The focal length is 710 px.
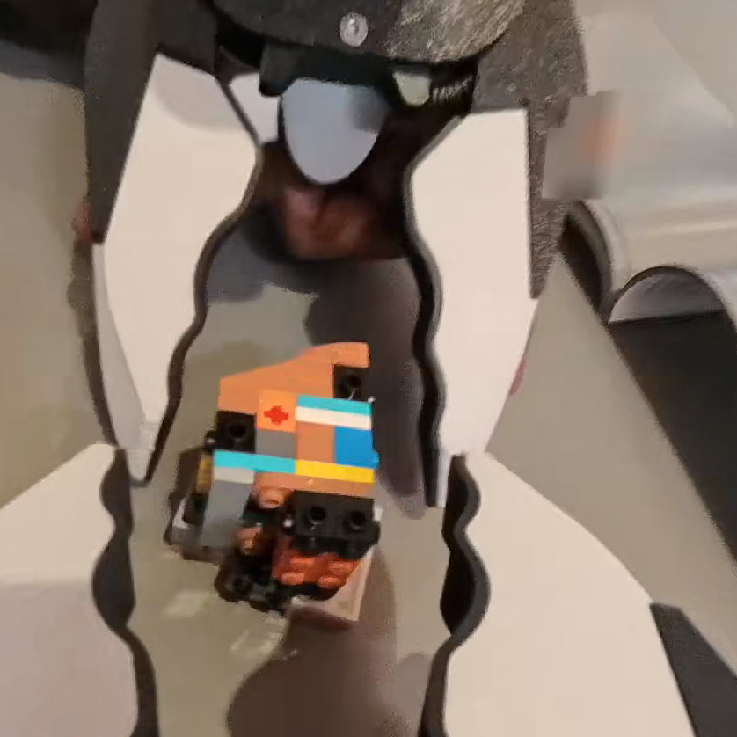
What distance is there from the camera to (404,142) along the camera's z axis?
19.8cm

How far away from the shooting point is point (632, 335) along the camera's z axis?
0.267 meters

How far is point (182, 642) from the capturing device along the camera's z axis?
0.155m

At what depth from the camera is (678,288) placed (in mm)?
261

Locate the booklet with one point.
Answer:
[728,238]

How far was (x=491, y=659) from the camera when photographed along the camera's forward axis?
8.0 cm
